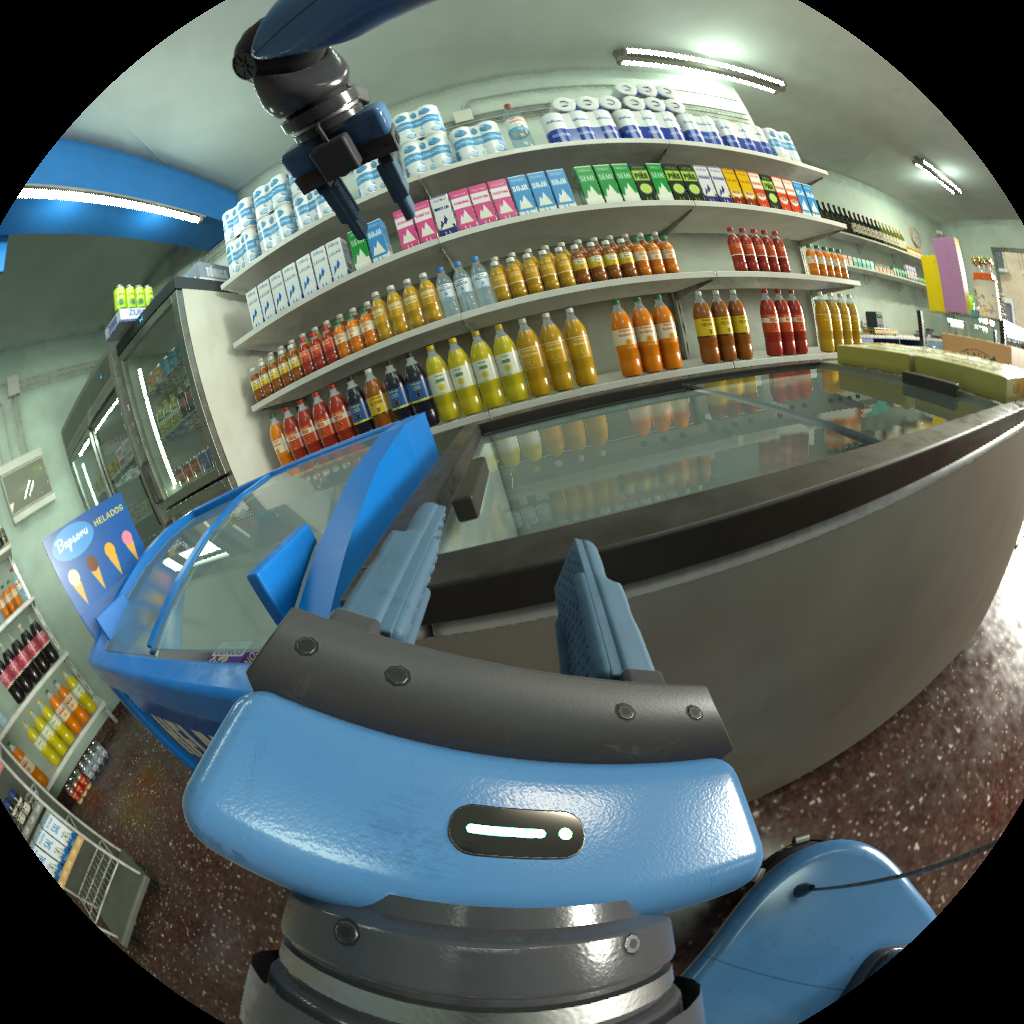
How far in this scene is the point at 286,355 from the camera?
130.8cm

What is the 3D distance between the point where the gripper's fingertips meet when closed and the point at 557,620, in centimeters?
3.9

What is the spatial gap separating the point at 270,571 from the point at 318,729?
0.356m

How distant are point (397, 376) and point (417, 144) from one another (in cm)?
107.0

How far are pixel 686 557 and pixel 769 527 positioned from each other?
0.232ft

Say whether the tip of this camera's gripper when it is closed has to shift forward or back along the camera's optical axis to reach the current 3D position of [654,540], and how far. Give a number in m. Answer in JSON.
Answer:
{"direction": "forward", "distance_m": 0.058}

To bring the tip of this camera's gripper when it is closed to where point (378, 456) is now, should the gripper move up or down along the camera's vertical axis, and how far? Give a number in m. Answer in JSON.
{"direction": "up", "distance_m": 0.103}

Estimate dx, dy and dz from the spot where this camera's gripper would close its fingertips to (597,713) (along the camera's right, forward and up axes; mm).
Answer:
(20, -95, -21)

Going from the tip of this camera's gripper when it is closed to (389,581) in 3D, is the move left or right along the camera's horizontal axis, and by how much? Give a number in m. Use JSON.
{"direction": "left", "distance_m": 0.029}

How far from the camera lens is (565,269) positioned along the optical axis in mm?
1101

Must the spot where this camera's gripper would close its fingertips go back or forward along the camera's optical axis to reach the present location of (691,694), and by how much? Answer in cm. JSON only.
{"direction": "back", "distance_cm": 8.7}

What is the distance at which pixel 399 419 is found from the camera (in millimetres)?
1355

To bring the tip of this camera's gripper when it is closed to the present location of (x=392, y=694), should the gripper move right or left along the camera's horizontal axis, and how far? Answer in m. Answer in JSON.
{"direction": "left", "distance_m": 0.016}

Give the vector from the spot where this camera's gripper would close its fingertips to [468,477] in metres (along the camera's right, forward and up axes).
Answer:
(-0.049, 0.272, 0.058)

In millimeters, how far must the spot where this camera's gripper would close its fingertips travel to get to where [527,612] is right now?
102

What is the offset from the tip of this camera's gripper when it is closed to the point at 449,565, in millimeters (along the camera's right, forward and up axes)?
(-40, 92, -21)

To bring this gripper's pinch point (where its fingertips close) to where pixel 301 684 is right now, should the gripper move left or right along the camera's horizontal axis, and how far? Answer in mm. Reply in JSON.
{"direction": "left", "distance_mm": 31}

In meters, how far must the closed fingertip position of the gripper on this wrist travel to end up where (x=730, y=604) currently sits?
0.199

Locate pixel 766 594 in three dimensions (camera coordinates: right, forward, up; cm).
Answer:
(20.6, 23.0, -6.7)

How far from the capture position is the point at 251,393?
4.446 feet
